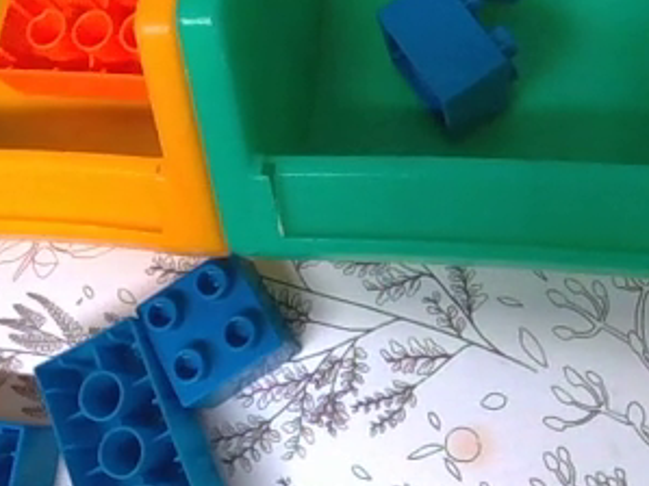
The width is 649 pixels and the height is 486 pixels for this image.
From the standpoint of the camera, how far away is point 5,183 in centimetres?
22.5

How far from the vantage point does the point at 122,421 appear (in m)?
0.227

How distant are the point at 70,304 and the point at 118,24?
87 millimetres

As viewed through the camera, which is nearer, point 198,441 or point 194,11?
point 194,11

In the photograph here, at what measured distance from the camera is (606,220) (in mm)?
187

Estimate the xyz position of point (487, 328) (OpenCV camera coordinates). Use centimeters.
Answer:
(4.3, 2.3, 22.7)

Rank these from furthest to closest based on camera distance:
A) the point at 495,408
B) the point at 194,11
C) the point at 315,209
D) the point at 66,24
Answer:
the point at 66,24
the point at 495,408
the point at 315,209
the point at 194,11

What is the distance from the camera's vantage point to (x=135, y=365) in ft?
0.768

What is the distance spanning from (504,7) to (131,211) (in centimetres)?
12.0

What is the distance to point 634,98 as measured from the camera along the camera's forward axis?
227 mm

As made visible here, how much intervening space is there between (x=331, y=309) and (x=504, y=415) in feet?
0.179

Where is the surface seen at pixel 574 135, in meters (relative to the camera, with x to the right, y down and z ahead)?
(0.068, -0.029, 0.229)

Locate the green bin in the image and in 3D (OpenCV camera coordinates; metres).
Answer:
(489,213), at (0.037, -0.007, 0.193)

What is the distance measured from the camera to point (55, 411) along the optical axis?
0.231 meters

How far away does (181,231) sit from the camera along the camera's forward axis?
0.216 m

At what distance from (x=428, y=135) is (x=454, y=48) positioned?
3.4 cm

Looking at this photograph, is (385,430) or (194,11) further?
(385,430)

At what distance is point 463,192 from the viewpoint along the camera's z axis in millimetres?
192
